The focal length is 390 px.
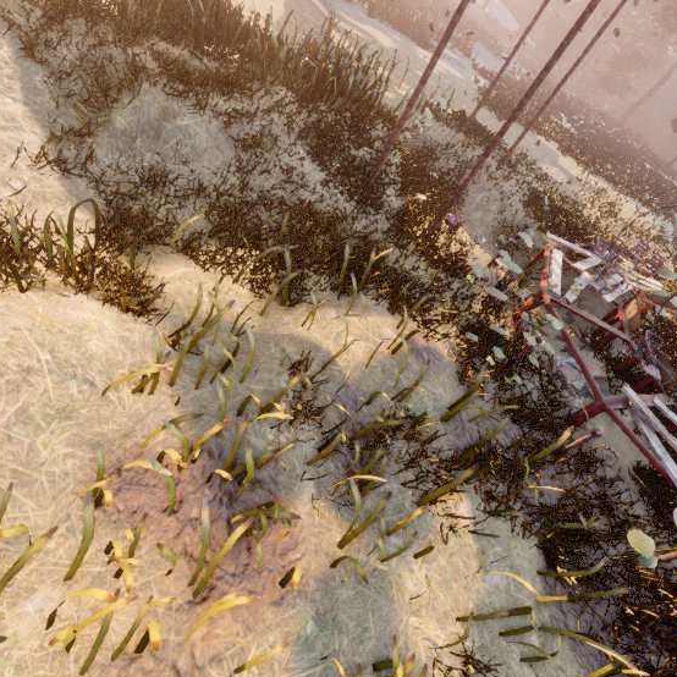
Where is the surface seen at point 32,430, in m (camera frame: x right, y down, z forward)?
(-3.00, 0.90, 3.87)

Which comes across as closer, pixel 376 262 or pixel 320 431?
pixel 320 431

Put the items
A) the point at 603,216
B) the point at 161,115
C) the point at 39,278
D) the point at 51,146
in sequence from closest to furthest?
the point at 39,278 < the point at 51,146 < the point at 161,115 < the point at 603,216

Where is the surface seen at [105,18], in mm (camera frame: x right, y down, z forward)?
(-4490, -6176, 7482)

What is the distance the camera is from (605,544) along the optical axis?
20.9 feet

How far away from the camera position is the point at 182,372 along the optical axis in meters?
5.15

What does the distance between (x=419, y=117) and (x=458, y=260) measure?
7.43 metres

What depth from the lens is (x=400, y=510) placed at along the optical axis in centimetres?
537

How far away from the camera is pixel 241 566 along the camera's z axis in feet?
13.9

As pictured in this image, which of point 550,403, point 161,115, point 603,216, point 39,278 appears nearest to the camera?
point 39,278

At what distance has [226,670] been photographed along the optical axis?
141 inches

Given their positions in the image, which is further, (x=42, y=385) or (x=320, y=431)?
(x=320, y=431)

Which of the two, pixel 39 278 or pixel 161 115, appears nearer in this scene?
pixel 39 278

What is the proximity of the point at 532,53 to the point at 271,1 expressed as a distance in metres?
73.6

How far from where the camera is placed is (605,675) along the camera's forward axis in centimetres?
534

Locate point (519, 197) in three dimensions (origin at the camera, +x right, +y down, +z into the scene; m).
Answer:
(6.72, -5.23, 14.32)

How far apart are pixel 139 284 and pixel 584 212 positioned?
20118 millimetres

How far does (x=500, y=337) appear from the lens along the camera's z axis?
8.94 metres

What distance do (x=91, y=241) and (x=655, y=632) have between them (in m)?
10.3

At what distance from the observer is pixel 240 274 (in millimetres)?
6710

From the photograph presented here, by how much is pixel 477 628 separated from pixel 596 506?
3.37m

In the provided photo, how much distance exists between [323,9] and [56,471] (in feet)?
76.6

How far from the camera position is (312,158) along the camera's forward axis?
9.59 meters
